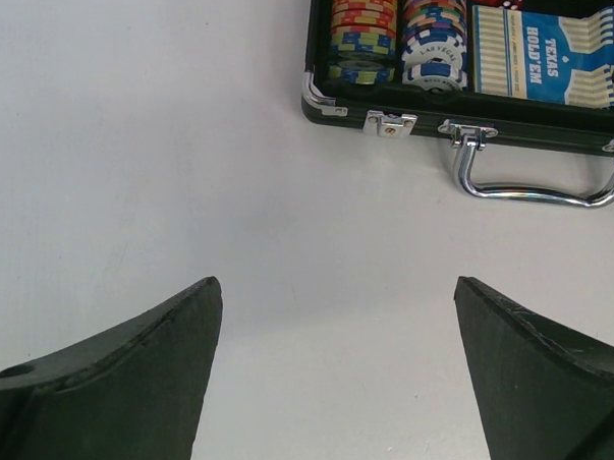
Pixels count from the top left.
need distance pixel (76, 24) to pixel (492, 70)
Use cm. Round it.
approx. 26 centimeters

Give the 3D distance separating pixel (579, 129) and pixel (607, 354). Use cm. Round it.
approx. 22 centimeters

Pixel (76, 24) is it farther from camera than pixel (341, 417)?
yes

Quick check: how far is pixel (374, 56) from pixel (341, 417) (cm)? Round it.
approx. 20 centimeters

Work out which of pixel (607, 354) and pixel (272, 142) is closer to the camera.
pixel (607, 354)

